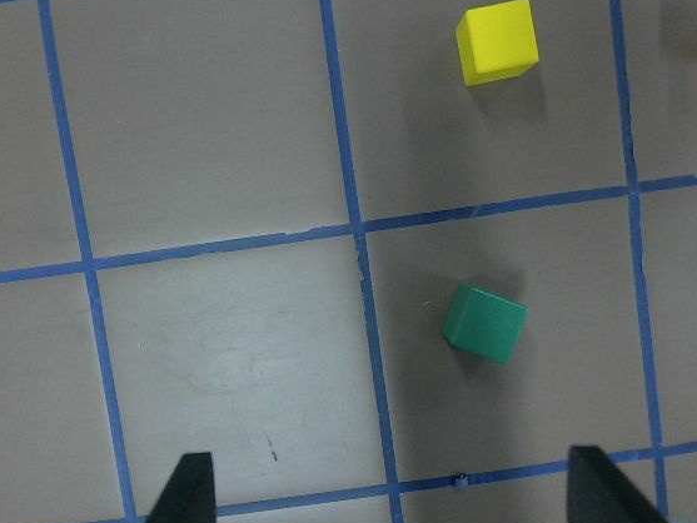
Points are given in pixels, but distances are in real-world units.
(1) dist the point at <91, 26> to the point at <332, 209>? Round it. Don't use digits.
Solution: twenty-five centimetres
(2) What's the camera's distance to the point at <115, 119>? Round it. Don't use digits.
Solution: fifty centimetres
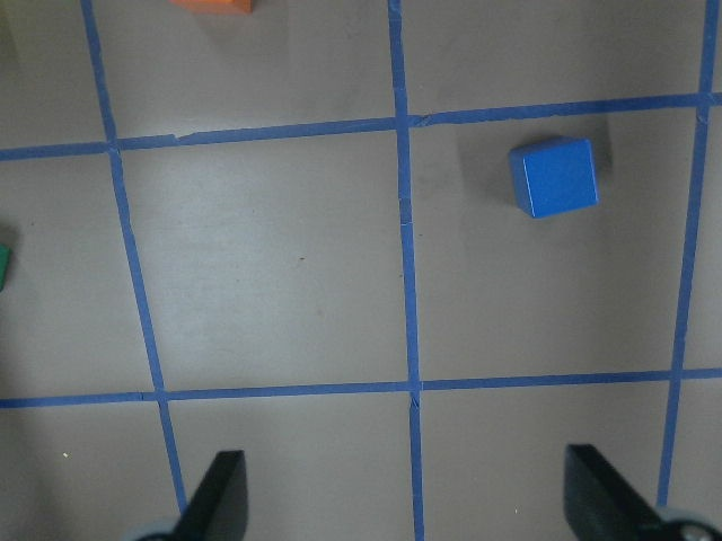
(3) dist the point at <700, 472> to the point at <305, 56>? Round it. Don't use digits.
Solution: fifty-three centimetres
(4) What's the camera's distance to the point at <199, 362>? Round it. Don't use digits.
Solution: fifty centimetres
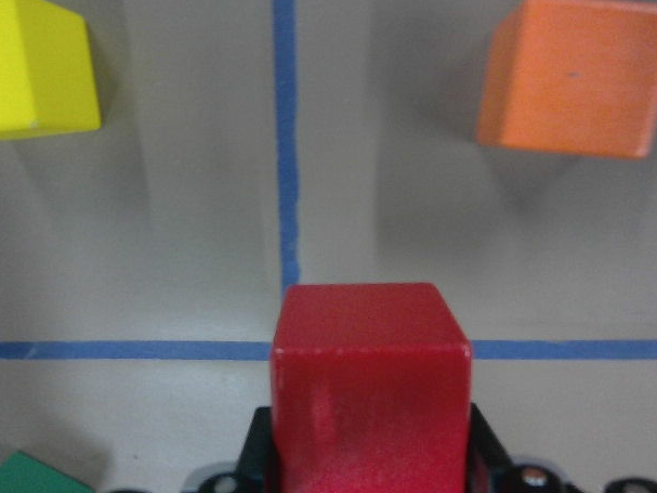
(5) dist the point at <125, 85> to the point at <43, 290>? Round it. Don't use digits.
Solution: eleven centimetres
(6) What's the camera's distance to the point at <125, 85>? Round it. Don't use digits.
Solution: twenty-three centimetres
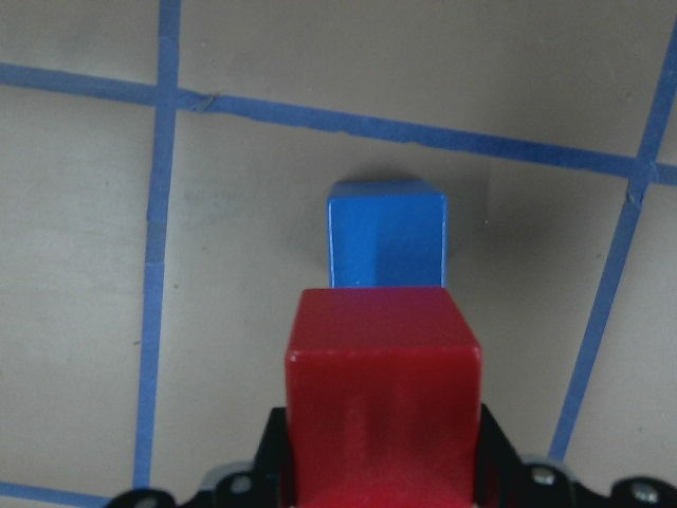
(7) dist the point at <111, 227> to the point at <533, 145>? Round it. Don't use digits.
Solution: twenty-two centimetres
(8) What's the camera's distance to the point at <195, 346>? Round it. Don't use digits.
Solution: twenty-seven centimetres
